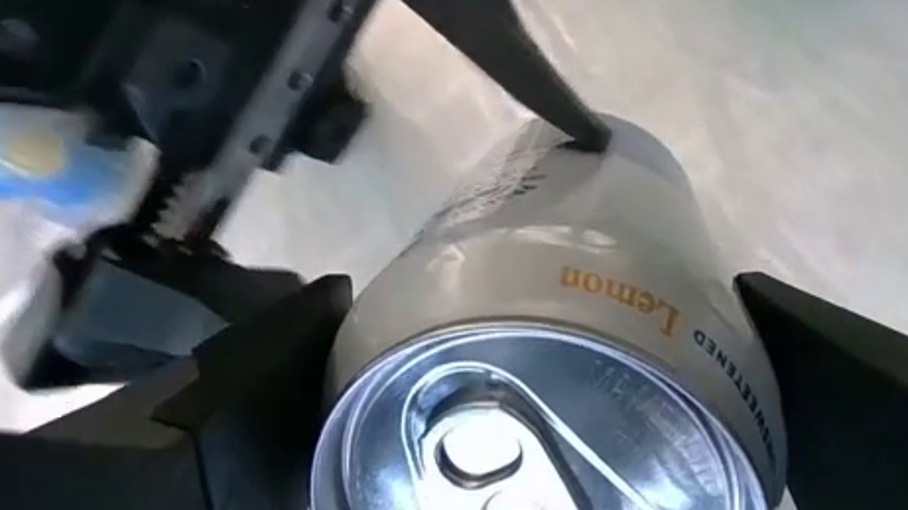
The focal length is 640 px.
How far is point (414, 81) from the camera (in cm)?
36.6
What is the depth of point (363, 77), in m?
0.392
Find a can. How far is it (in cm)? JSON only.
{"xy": [554, 414], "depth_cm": 8.0}
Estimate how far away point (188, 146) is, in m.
0.162
